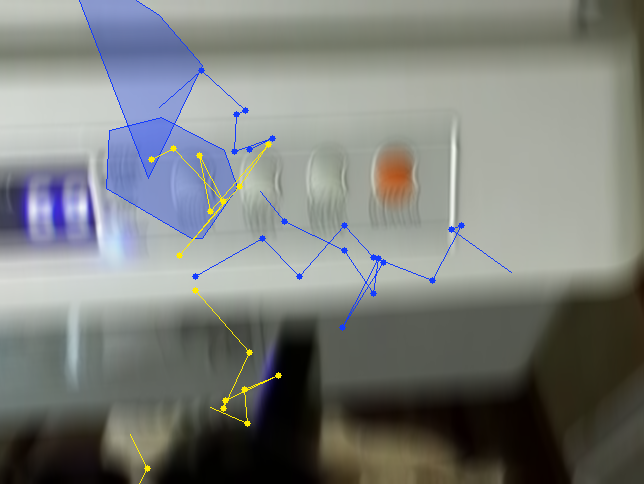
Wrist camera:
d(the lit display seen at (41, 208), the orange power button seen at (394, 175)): 5.3in.
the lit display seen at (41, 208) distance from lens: 13.2in.
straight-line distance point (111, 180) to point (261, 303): 3.0in.
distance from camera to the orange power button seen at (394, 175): 13.3in.
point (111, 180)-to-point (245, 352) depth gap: 3.6in.
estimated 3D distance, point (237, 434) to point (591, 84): 10.1in.
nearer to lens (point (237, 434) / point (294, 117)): Point (237, 434).
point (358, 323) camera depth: 15.9in.
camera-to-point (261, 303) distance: 14.2in.
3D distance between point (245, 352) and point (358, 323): 2.3in.
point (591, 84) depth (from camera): 13.0in.
